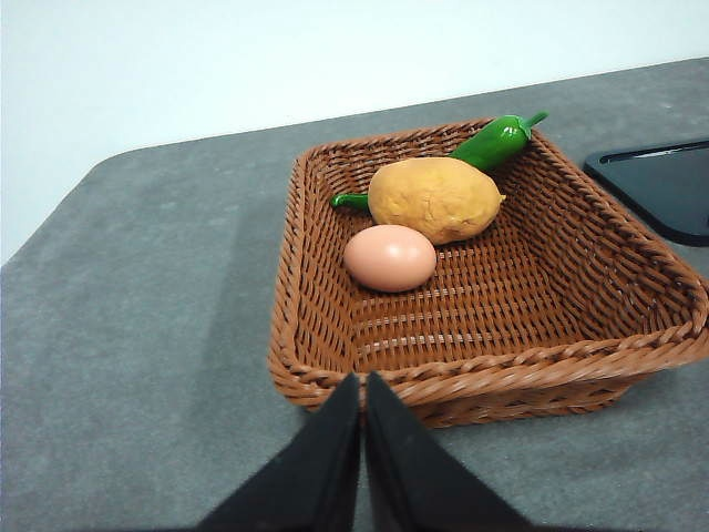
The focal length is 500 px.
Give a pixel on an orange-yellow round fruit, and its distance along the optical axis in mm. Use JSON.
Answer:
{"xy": [433, 198], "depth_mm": 334}

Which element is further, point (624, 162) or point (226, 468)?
point (624, 162)

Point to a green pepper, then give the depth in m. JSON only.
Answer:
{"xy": [493, 139], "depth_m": 0.381}

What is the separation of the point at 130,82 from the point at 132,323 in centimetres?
42.1

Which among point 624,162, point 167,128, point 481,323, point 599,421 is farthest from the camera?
point 167,128

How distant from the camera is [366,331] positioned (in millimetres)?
302

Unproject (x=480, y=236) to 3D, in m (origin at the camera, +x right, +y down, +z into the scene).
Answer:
(0.087, -0.022, 0.374)

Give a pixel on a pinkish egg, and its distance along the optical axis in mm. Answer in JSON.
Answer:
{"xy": [390, 256], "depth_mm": 307}

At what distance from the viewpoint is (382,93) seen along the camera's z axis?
2.295 feet

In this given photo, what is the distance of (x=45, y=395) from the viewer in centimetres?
30.4

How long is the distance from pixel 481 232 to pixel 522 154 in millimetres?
81

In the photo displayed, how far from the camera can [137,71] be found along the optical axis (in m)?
0.640

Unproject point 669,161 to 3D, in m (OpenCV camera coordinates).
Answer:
(0.279, -0.096, 0.460)

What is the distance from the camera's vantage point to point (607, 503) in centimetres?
21.0

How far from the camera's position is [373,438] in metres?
0.102

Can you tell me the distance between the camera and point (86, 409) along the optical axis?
0.290 m

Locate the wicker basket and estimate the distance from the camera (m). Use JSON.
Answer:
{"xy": [332, 333], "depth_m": 0.280}

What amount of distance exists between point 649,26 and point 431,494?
83.1 centimetres

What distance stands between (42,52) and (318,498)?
72.4cm

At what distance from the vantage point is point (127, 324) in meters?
0.355

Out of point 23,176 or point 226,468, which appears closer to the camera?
point 226,468
